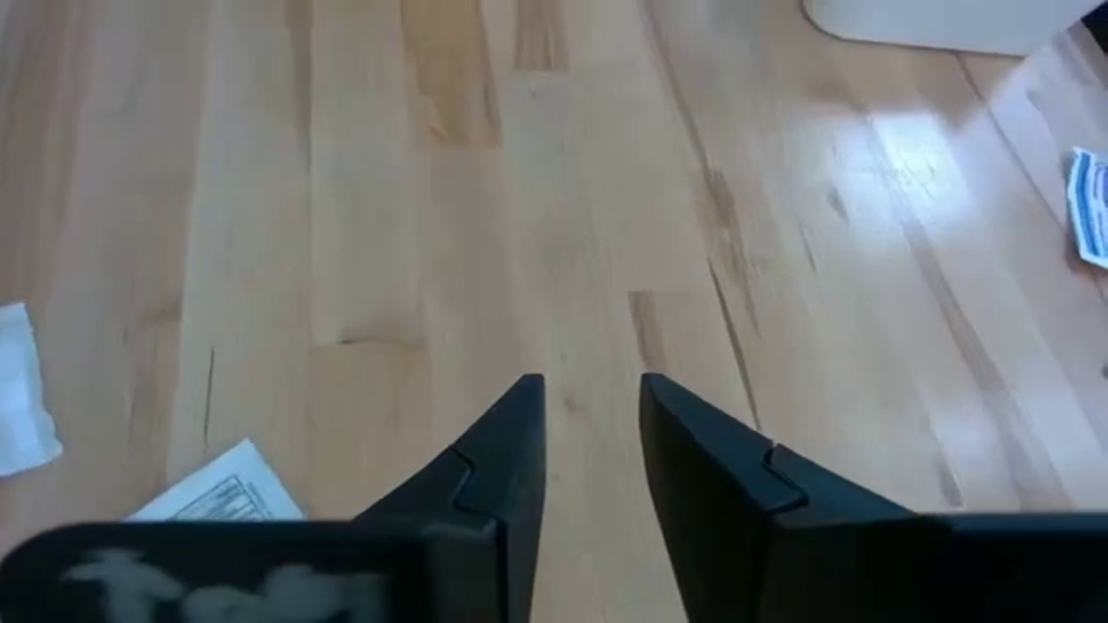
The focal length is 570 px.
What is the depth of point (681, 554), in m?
0.086
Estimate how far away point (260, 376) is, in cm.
20.6
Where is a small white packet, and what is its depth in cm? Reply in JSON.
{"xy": [28, 442], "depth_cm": 18.3}
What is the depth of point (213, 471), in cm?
19.0
